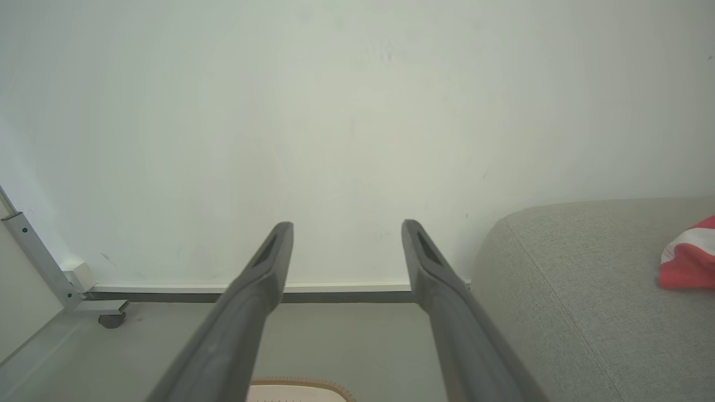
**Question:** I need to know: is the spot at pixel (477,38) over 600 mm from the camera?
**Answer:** No

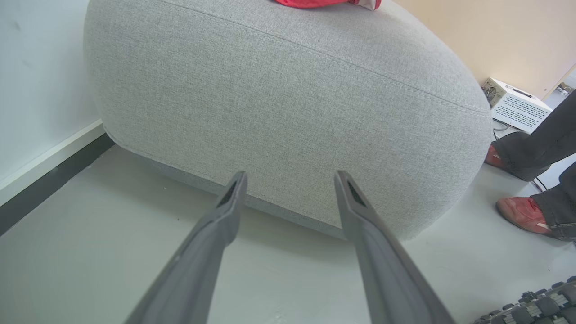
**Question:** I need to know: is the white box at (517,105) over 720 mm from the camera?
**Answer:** Yes

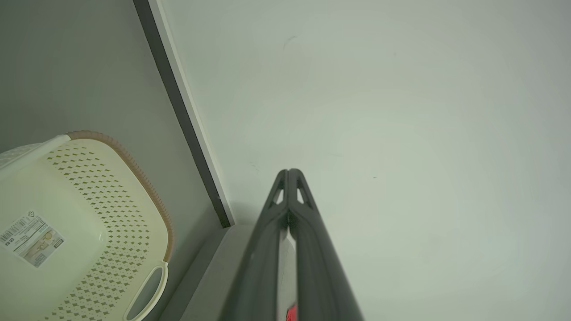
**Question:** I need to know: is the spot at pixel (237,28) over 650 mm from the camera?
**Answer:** No

